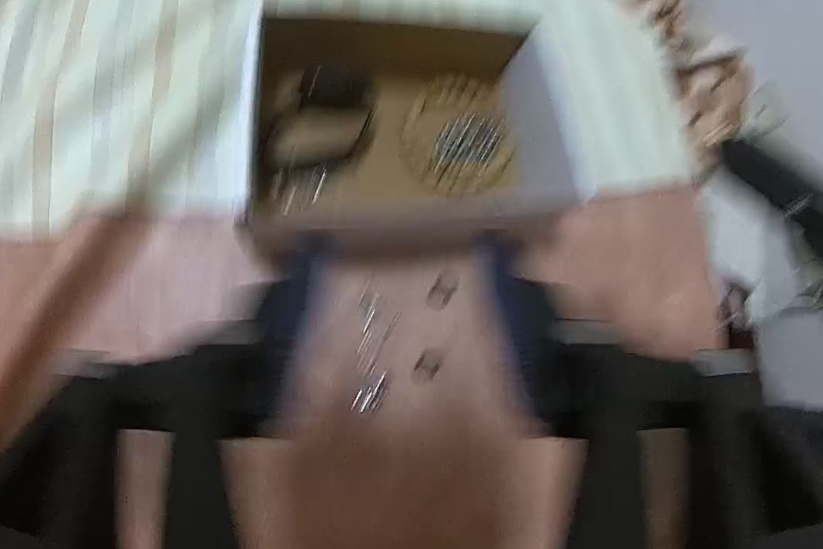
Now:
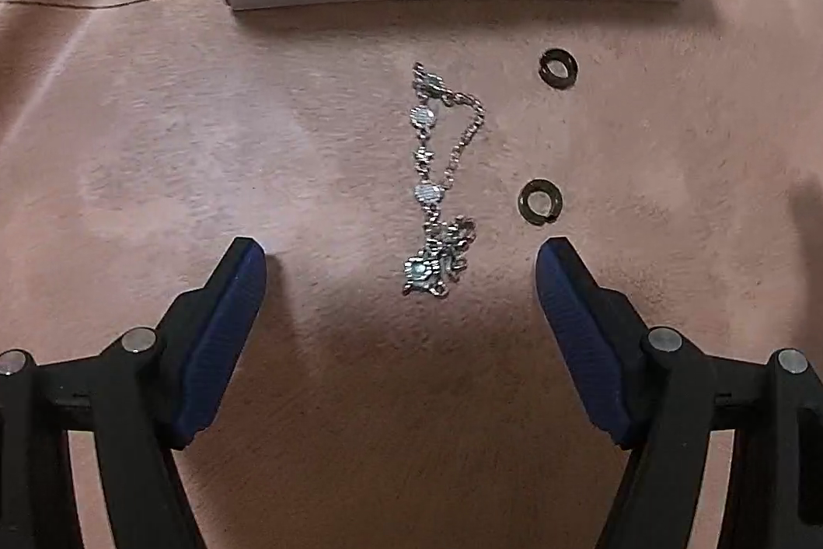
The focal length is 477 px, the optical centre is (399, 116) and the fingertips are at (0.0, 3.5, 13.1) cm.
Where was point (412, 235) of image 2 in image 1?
[355, 385]
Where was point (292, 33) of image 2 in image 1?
[287, 261]
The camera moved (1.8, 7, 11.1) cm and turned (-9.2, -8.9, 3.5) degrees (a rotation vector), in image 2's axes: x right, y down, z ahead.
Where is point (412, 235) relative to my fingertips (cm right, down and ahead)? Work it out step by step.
In image 1: (355, 385)
Lens distortion: too large to triangulate
Depth ≈ 13.2 cm
Right of the camera = (x − centre x) × depth / focal length = (412 − 399) × 13.2 / 477 = 0.4 cm
Down from the camera = (y − centre y) × depth / focal length = (235 − 116) × 13.2 / 477 = 3.3 cm
From the fingertips = (right, down, depth) − fingertips = (0.4, 3.3, 13.2) − (0.0, 3.5, 13.1) = (0.4, -0.2, 0.1) cm
Between the fingers? yes
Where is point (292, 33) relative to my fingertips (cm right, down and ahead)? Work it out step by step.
In image 1: (287, 261)
Lens distortion: too large to triangulate
Depth ≈ 15.2 cm
Right of the camera = (x − centre x) × depth / focal length = (292 − 399) × 15.2 / 477 = -3.4 cm
Down from the camera = (y − centre y) × depth / focal length = (33 − 116) × 15.2 / 477 = -2.6 cm
From the fingertips = (right, down, depth) − fingertips = (-3.4, -2.6, 15.2) − (0.0, 3.5, 13.1) = (-3.4, -6.1, 2.1) cm
Between the fingers? no
